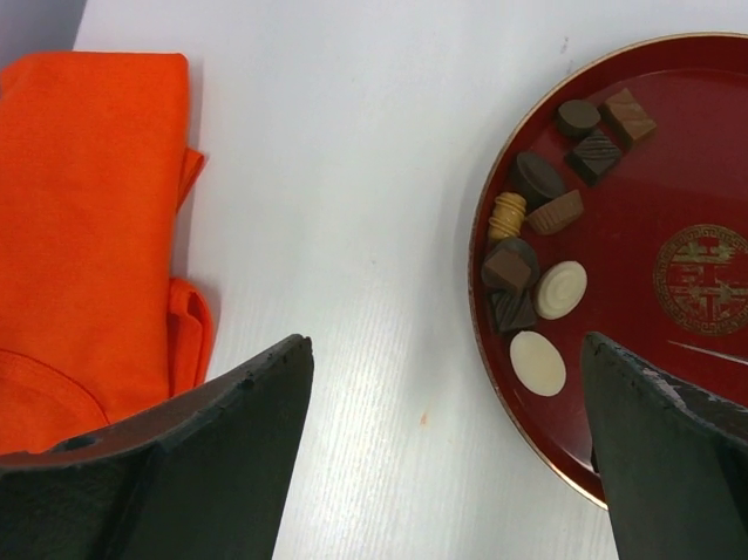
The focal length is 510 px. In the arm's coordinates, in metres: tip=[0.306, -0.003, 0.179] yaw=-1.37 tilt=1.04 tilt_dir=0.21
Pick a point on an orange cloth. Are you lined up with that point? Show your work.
Orange cloth: pixel (52, 220)
Going straight down, the gripper lands at: (454, 353)
Offset right in the image ≈ -0.243 m
Offset up in the image ≈ 0.081 m
Image right, in the arm's axes = (cos(yaw), sin(yaw)) = (cos(-1.37), sin(-1.37)) = (0.199, -0.980)
Image up, in the arm's axes = (-sin(yaw), cos(yaw)) = (0.980, 0.199)
Move = offset right · image right + offset up · image up = -0.243 · (0.199, -0.980) + 0.081 · (0.980, 0.199) = (0.031, 0.254) m
Goal = tip + move = (0.306, -0.003) + (0.031, 0.254) = (0.337, 0.251) m
Length of the move = √(0.031² + 0.254²) = 0.256 m
Lined up (within 0.02 m)? 0.256 ≥ 0.02, so no
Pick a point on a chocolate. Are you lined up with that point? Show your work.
Chocolate: pixel (510, 268)
Going straight down, the gripper lands at: (454, 353)
Offset right in the image ≈ 0.033 m
Offset up in the image ≈ 0.047 m
Image right, in the arm's axes = (cos(yaw), sin(yaw)) = (cos(-1.37), sin(-1.37)) = (0.199, -0.980)
Image up, in the arm's axes = (-sin(yaw), cos(yaw)) = (0.980, 0.199)
Move = offset right · image right + offset up · image up = 0.033 · (0.199, -0.980) + 0.047 · (0.980, 0.199) = (0.053, -0.023) m
Goal = tip + move = (0.306, -0.003) + (0.053, -0.023) = (0.359, -0.026) m
Length of the move = √(0.053² + (-0.023)²) = 0.058 m
Lined up (within 0.02 m)? 0.058 ≥ 0.02, so no
